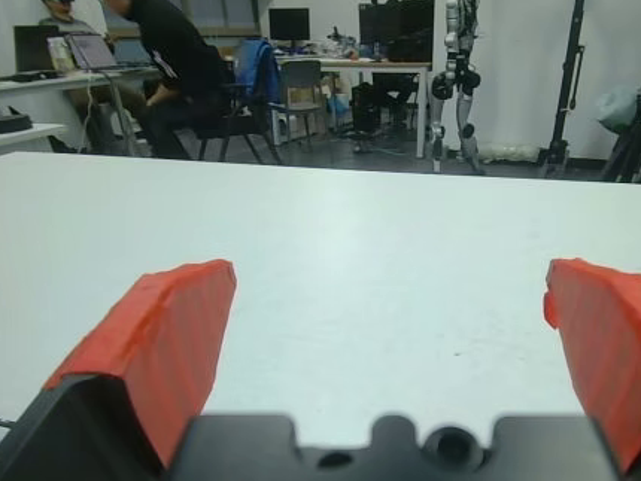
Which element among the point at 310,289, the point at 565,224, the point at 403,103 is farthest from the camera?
the point at 403,103

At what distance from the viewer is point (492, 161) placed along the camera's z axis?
3.190 m

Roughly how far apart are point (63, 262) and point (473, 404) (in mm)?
385

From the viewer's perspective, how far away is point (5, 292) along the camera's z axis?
15.25 inches

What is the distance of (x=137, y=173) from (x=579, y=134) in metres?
3.004

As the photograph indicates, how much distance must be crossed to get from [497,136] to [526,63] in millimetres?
476

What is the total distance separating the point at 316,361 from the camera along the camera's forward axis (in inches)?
10.29

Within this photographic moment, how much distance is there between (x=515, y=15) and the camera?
114.35 inches

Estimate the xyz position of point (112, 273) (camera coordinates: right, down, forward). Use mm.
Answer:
(-175, 30, 409)

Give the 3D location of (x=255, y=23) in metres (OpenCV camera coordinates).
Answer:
(-0.466, -1.630, 3.801)

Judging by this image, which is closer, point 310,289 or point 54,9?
point 310,289

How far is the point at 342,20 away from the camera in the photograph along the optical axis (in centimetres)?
355.3

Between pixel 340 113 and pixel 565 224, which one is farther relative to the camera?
pixel 340 113

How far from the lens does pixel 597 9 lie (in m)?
2.694

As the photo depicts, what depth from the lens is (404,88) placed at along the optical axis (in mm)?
3411

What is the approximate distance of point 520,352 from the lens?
0.252 metres

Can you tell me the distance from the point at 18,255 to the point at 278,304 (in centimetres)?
28.0

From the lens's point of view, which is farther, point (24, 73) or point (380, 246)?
point (24, 73)

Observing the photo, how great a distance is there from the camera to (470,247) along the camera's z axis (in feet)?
1.369

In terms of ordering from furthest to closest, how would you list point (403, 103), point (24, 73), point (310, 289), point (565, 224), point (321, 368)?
point (403, 103) → point (24, 73) → point (565, 224) → point (310, 289) → point (321, 368)

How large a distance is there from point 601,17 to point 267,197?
3.019 meters

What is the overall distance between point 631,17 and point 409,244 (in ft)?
10.199

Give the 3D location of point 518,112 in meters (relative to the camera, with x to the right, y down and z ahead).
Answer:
(1.356, -0.882, 3.068)
